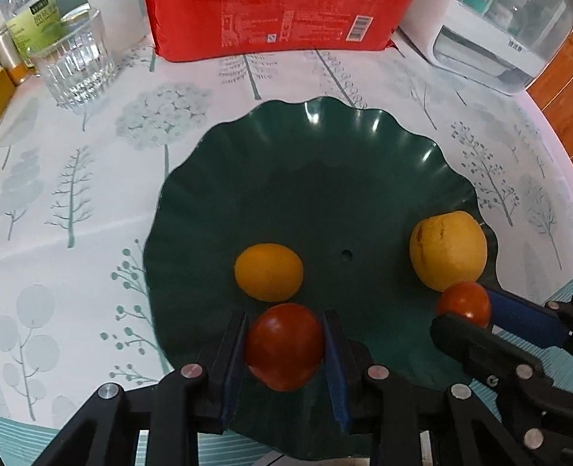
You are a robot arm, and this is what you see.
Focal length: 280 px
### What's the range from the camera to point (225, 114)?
It's roughly 8.5 inches from the lens.

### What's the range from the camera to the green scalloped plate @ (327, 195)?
I'd estimate 7.4 inches.

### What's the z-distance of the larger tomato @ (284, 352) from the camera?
That's 3.9 inches.

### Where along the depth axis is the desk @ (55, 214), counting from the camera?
It's 6.5 inches away.

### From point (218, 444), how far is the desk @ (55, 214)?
Estimated: 8.0 inches.

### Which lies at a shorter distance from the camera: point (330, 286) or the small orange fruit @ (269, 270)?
The small orange fruit @ (269, 270).

